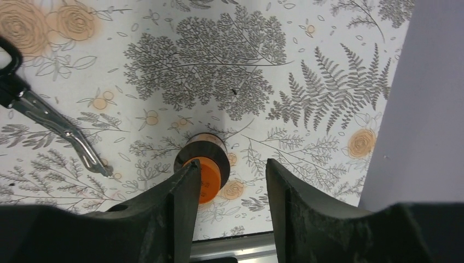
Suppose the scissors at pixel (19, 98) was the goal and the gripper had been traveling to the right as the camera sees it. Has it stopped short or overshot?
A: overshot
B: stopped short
A
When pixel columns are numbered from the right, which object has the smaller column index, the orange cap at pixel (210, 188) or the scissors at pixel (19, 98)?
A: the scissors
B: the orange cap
B
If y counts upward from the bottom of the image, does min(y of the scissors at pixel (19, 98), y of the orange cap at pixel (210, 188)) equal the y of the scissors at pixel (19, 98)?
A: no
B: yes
A
